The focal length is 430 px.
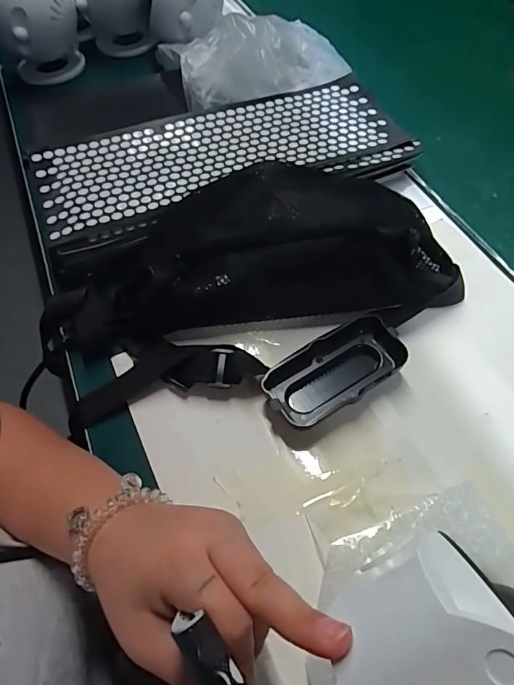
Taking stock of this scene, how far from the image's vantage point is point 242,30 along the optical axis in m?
0.480

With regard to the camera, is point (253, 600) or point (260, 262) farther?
point (260, 262)

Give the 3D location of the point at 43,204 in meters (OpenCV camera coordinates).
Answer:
(-0.203, -0.132, 0.407)

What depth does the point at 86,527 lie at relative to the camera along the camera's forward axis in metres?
0.231

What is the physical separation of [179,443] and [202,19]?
53.1cm

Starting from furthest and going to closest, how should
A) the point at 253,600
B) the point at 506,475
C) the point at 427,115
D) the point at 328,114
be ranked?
1. the point at 427,115
2. the point at 328,114
3. the point at 506,475
4. the point at 253,600

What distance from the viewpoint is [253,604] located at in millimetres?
176

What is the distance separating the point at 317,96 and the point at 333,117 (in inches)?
1.57

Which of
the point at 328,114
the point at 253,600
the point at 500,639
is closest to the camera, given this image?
the point at 500,639

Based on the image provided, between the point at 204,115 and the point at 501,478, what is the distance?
438 mm

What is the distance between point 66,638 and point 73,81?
0.660 m

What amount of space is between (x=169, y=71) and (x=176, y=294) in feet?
1.305

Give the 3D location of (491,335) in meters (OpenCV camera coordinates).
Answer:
(0.196, -0.006, 0.357)

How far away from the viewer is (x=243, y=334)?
36.9 cm

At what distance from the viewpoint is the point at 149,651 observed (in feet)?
0.620

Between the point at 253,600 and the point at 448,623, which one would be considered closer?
the point at 448,623

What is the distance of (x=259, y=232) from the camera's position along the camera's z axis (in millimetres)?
321

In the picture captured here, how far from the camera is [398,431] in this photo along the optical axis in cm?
31.7

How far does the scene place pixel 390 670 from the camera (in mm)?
148

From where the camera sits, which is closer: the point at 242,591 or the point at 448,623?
the point at 448,623

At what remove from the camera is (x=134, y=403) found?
0.335 m

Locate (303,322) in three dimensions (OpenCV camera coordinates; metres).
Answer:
(0.040, -0.017, 0.365)

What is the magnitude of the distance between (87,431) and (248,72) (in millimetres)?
413
